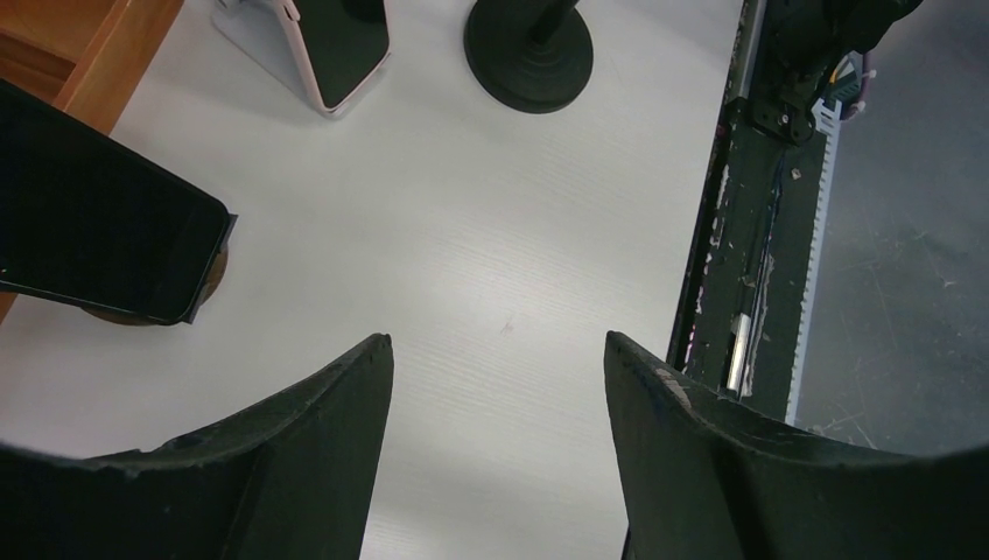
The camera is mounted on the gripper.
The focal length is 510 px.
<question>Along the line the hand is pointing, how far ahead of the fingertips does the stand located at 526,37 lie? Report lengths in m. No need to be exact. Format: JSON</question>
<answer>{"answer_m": 0.34}</answer>
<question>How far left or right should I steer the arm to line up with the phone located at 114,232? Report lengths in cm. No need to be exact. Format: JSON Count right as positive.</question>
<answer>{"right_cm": -18}</answer>
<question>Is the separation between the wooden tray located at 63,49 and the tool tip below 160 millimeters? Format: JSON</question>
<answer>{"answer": false}</answer>
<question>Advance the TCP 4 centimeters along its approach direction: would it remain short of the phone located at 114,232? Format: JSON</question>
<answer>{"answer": true}</answer>
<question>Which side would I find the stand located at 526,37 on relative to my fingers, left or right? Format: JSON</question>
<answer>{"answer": "right"}</answer>
